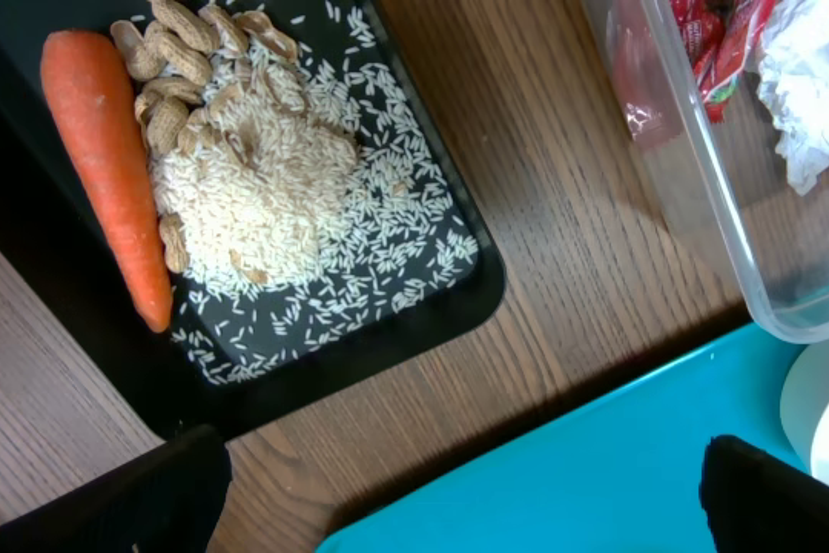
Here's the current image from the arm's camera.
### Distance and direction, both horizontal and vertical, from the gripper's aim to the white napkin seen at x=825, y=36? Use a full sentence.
You point straight at the white napkin after moving 5.8 inches right and 2.8 inches up.

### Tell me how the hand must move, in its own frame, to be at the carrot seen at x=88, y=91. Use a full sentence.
The end effector reaches the carrot with its fingertips after moving 6.0 inches left, 2.0 inches up and 5.5 inches forward.

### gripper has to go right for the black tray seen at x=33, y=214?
No

